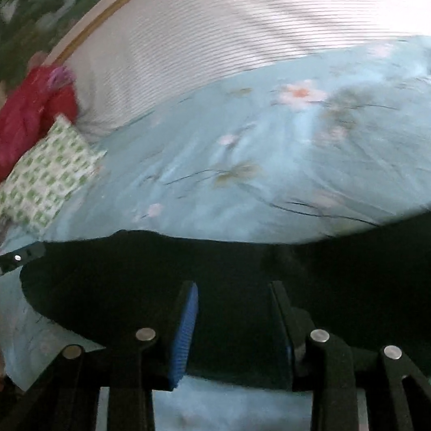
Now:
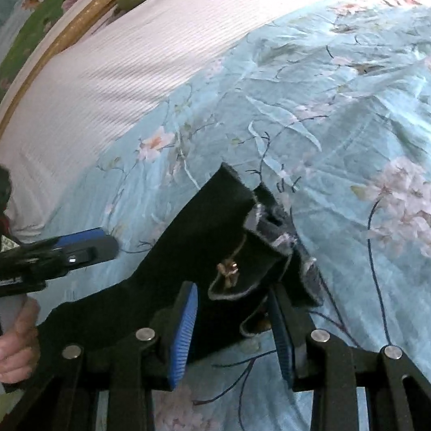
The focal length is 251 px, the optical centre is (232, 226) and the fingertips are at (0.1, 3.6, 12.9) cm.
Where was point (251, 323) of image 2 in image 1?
out of view
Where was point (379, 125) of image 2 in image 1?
out of view
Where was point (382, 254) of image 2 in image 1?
out of view
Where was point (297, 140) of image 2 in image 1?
out of view
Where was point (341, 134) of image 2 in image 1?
out of view
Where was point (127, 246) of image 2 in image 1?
[268, 195]
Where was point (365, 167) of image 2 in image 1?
out of view
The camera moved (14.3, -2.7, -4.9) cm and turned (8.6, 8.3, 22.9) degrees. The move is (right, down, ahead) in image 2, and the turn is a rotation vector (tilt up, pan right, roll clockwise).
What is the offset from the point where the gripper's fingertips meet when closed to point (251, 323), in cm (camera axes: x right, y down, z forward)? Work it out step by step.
In image 1: out of view, so can't triangulate
Depth by eye ~ 12.9 cm
Right of the camera ~ 1.0 cm
Down from the camera ~ 5.3 cm
Offset = (right, down, depth) - fingertips = (1.0, 5.3, 12.9) - (0.1, 3.6, 12.9) = (0.9, 1.7, 0.0) cm
Between the fingers? maybe
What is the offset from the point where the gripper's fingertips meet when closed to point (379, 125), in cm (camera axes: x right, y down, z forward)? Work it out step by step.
In image 1: out of view, so can't triangulate
Depth by eye ~ 15.1 cm
Right of the camera ~ 10.9 cm
Down from the camera ~ -7.5 cm
Offset = (right, down, depth) - fingertips = (10.9, -7.5, 15.1) - (0.1, 3.6, 12.9) = (10.8, -11.1, 2.2) cm
Between the fingers? no
